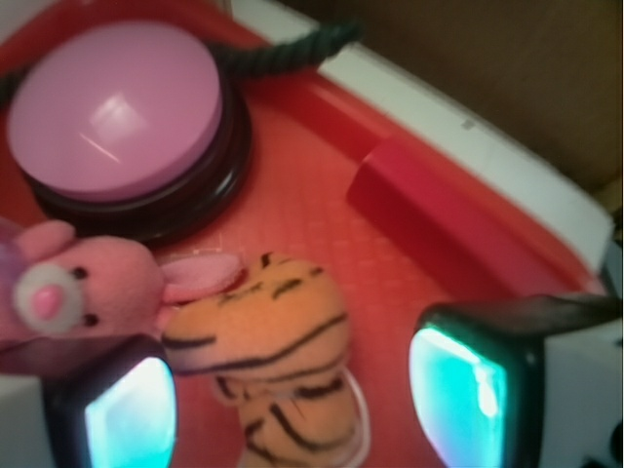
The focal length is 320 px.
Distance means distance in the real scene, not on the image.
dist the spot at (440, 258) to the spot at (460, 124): 7.9 centimetres
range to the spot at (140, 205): 9.5 centimetres
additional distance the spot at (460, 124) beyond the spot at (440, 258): 4.2 centimetres
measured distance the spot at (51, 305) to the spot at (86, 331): 1.2 centimetres
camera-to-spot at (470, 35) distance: 13.5 centimetres
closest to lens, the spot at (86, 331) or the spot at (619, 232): The spot at (86, 331)
